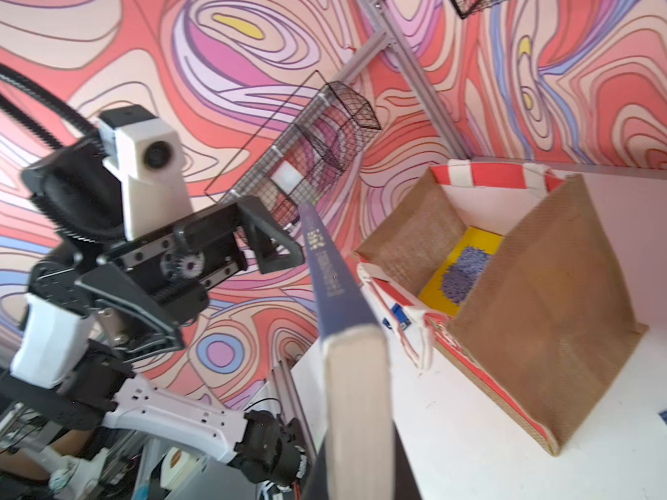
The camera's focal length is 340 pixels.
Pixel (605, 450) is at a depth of 0.35 m.
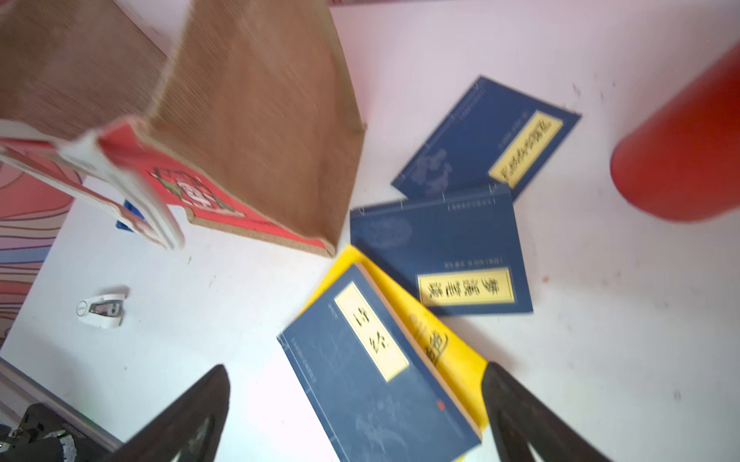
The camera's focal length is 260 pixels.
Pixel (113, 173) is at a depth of 0.16 m.
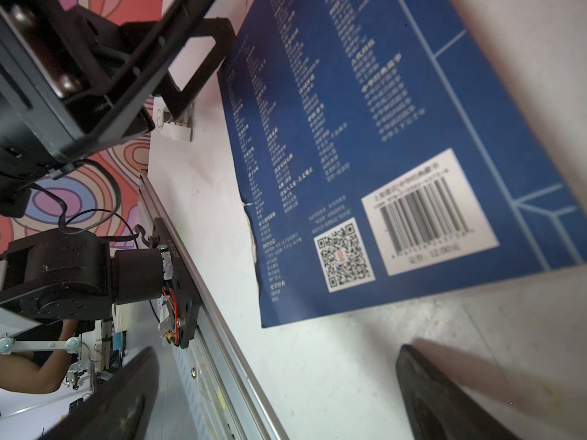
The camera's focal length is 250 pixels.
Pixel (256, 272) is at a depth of 0.18 m.
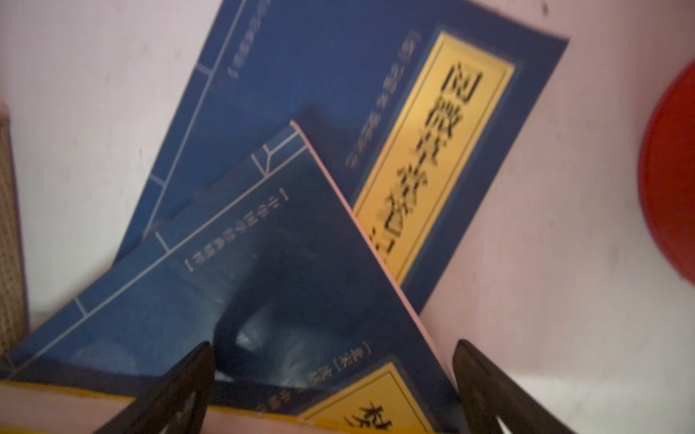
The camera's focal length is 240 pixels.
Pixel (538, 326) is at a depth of 0.10 m.
